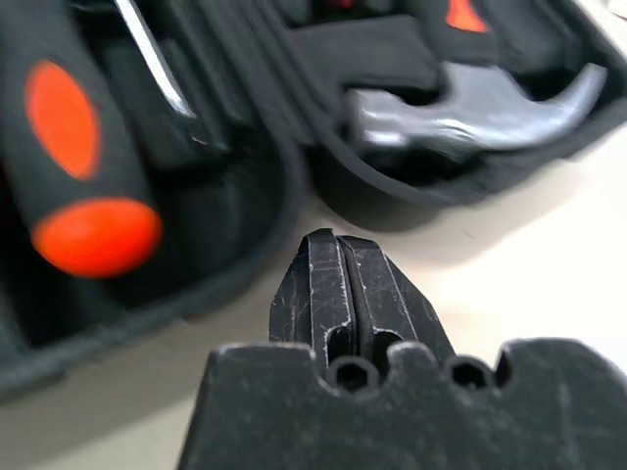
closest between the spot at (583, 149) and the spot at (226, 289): The spot at (226, 289)
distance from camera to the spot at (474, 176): 11.5 cm
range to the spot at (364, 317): 6.5 cm
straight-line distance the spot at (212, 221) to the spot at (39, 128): 4.7 cm
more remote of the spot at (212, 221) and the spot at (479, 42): The spot at (479, 42)
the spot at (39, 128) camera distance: 8.8 cm
